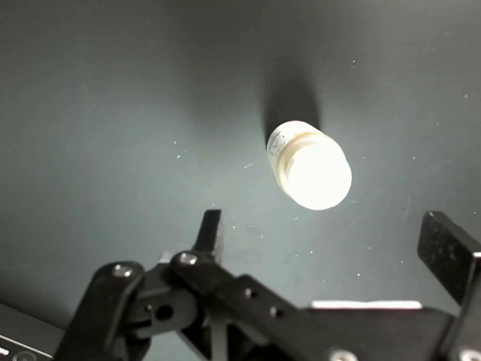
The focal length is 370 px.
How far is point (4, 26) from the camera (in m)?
0.294
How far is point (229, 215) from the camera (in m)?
0.350
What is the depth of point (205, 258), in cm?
11.5
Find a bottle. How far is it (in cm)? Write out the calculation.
Position in the image: (311, 169)
Edges: (285, 193), (330, 138)
Apparent span = √((330 - 285)² + (193 - 138)²) = 71 px
True span ≈ 4.7 cm
Depth = focal length × true span / apparent span = 370 × 4.7 / 71 = 24.5 cm
